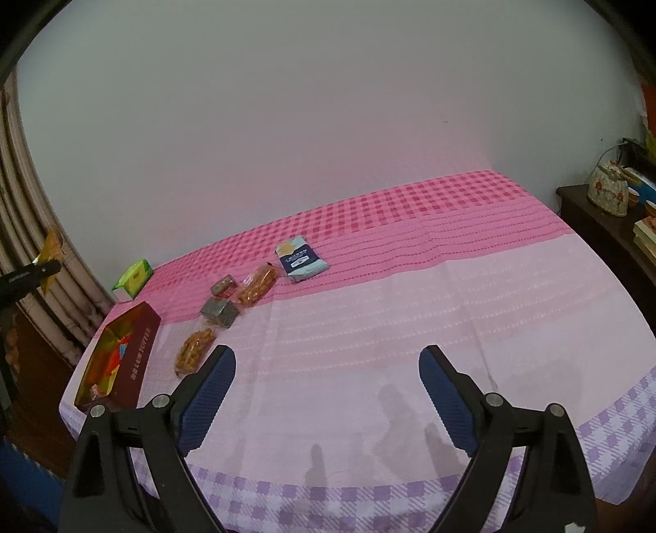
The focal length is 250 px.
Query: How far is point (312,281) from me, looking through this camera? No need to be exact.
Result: approximately 0.36m
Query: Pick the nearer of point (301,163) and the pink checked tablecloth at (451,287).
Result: the pink checked tablecloth at (451,287)
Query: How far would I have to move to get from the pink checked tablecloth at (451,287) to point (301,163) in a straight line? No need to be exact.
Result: approximately 0.41m
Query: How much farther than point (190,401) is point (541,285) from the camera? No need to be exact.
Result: approximately 0.15m
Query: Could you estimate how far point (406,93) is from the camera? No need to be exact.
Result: approximately 0.39m
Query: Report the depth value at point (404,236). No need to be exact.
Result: approximately 0.38m
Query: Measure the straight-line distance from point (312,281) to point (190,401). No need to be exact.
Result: approximately 0.30m
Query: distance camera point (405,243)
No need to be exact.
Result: approximately 0.36m
